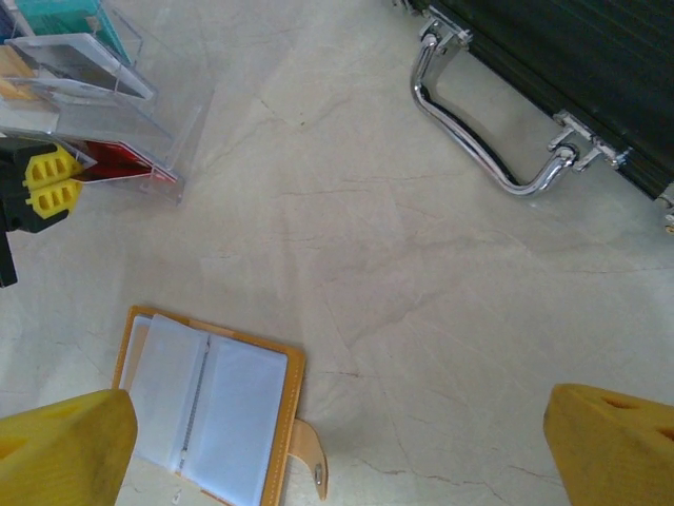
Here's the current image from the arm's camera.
1. Who's closer to the camera, point (181,434) or point (115,175)? Answer in a sentence.
Looking at point (181,434) and point (115,175), what sits nearer the lens is point (181,434).
2. How much distance lies between point (376,82) and point (297,456), point to point? Answer in a sentence.
The distance separating point (376,82) and point (297,456) is roughly 23.7 centimeters.
3. How far apart, point to point, are point (115,175) and point (181,434)? Answer in a sentence.
Measured in 3D, the distance from point (115,175) to point (181,434) is 20.0 centimeters.
4. How far are point (194,44) and point (48,73) from each other? Answer in a sentence.
The real-world distance between point (194,44) and point (48,73) is approximately 11.3 centimeters.
5. In this picture, how far from the camera is point (48,73)? Answer in a sentence.
The z-distance from the camera to point (48,73) is 30.4 centimeters.
6. Point (194,44) is further than point (559,378) by how much? Answer in a sentence.
Seen from the camera, point (194,44) lies further off than point (559,378) by about 15.7 centimeters.
